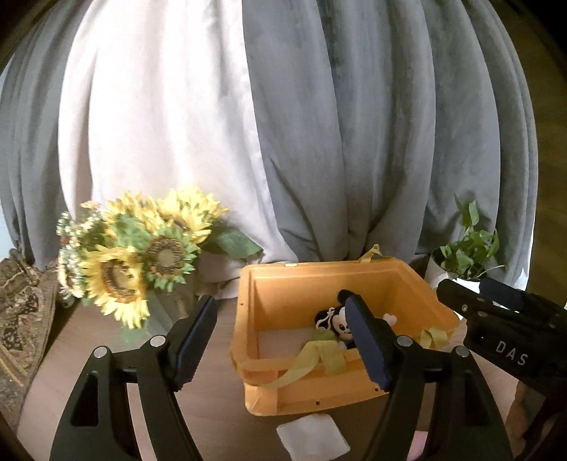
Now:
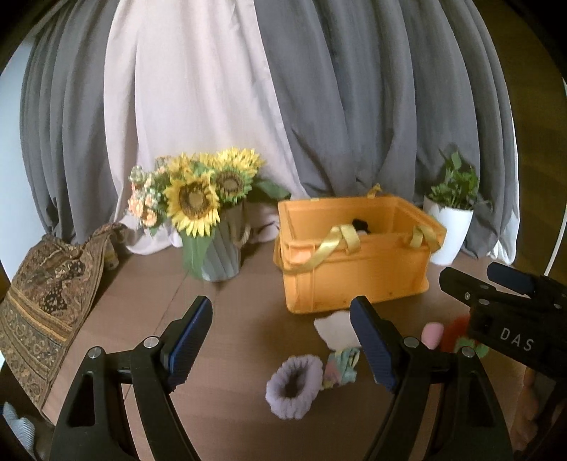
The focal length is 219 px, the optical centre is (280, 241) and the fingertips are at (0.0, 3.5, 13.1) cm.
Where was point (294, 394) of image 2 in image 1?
out of view
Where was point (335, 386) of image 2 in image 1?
out of view
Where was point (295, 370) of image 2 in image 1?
out of view
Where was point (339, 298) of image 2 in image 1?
[311, 400]
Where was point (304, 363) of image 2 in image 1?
out of view
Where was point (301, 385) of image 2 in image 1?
out of view
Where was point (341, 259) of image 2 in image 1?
[316, 377]
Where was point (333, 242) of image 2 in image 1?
[306, 368]
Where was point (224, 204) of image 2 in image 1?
[155, 290]
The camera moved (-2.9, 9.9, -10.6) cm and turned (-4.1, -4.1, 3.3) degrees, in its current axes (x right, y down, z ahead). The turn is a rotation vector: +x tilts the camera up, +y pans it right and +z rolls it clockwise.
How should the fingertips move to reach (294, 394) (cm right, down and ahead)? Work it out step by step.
In image 1: out of view, so can't triangulate
Depth ≈ 20.6 cm
Right of the camera ≈ 1.6 cm
Down from the camera ≈ 17.7 cm
Offset = (right, down, depth) − fingertips = (1.6, 17.7, 20.6) − (0.0, 3.5, 13.1) = (1.6, 14.2, 7.5) cm
Between the fingers? no
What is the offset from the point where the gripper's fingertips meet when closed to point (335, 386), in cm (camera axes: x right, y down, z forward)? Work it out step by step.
In image 1: out of view, so can't triangulate
Depth ≈ 22.2 cm
Right of the camera ≈ 6.9 cm
Down from the camera ≈ 18.1 cm
Offset = (right, down, depth) − fingertips = (6.9, 18.1, 22.2) − (0.0, 3.5, 13.1) = (6.9, 14.6, 9.1) cm
Between the fingers? no
